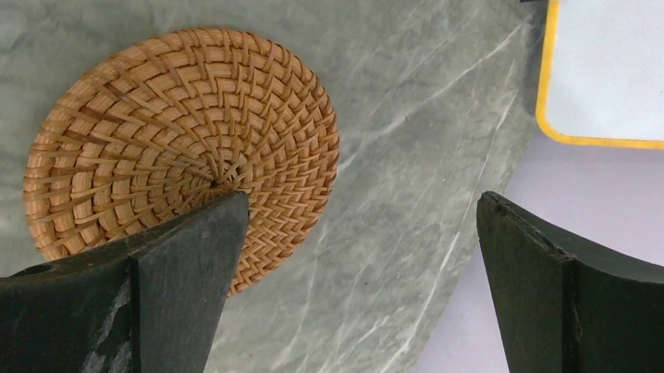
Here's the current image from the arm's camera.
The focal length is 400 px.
The Euclidean distance from the gripper fingertips to the whiteboard at [660, 31] is 19.6 cm.
Relative to the camera, the woven coaster at [179, 151] sits at a depth of 12.7 cm.
The horizontal offset in the image from the tool tip to the woven coaster at [179, 151] is 5.7 cm to the left.
